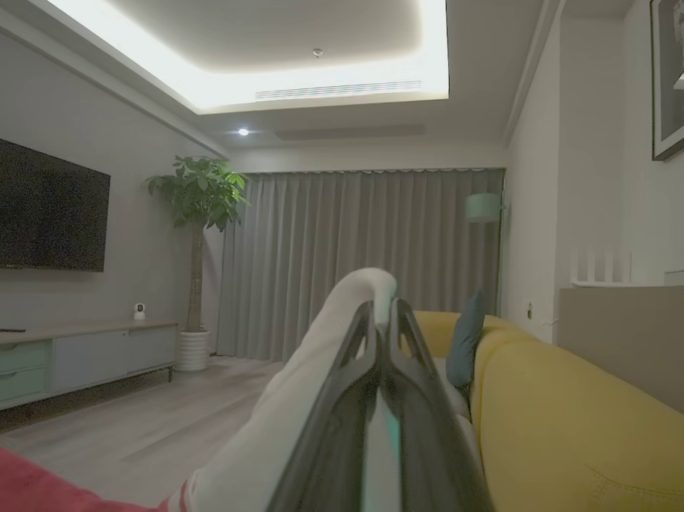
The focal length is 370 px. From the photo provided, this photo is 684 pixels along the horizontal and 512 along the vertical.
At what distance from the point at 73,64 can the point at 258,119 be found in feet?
4.79

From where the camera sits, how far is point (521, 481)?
583 mm

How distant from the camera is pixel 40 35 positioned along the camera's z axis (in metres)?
2.60

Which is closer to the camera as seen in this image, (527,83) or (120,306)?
(527,83)

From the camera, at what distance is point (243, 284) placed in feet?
14.19

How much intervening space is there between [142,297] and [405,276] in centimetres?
241.2

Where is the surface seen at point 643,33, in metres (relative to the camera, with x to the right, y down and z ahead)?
(1.245, -0.931, 1.427)

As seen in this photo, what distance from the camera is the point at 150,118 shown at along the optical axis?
3.49 meters

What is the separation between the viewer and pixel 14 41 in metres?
2.48

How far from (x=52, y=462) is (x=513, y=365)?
203.2cm

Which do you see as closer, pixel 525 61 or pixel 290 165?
pixel 525 61

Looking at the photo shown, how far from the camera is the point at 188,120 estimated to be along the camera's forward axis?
388.1cm

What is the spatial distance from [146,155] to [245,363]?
7.058ft

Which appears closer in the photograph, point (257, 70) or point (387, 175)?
point (257, 70)

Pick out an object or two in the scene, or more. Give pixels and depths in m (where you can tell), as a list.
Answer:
- blue cushion (463,349): 1.703 m
- potted plant (197,200): 3.514 m
- white sleeve (289,417)
- low cabinet (35,357): 2.140 m

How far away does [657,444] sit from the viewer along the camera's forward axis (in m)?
0.40

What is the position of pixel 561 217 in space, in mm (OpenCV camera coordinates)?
(1003, -178, 1609)

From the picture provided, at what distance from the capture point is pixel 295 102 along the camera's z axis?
3.42 metres
